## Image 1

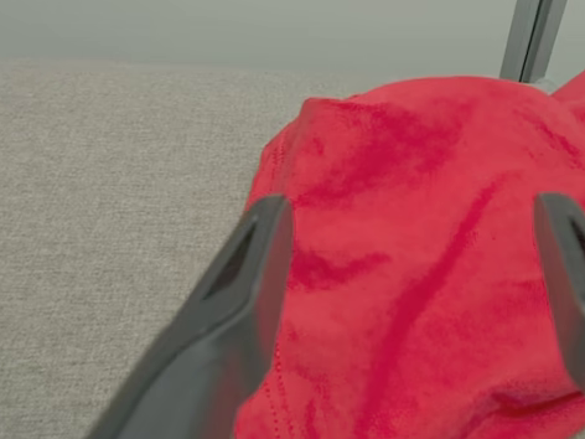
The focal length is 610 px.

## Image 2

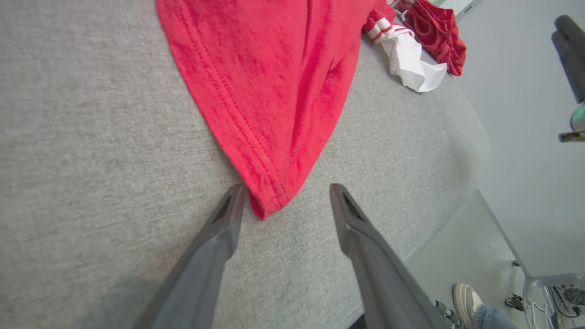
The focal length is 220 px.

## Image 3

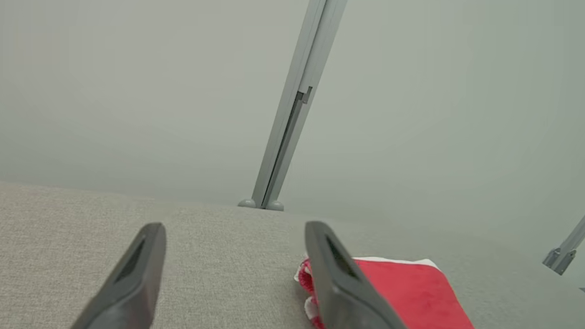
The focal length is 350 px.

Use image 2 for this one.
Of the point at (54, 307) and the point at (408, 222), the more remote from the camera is the point at (408, 222).
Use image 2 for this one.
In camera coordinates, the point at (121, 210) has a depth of 8 centimeters.
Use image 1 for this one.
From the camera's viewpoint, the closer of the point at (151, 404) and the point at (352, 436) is the point at (151, 404).
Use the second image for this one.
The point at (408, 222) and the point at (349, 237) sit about 13 centimeters from each other.
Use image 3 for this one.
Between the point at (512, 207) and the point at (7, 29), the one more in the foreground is the point at (7, 29).
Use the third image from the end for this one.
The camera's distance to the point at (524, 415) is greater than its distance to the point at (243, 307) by 12 centimeters.
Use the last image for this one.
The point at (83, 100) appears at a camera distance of 58 centimeters.
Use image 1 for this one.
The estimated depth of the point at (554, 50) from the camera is 71 centimeters.
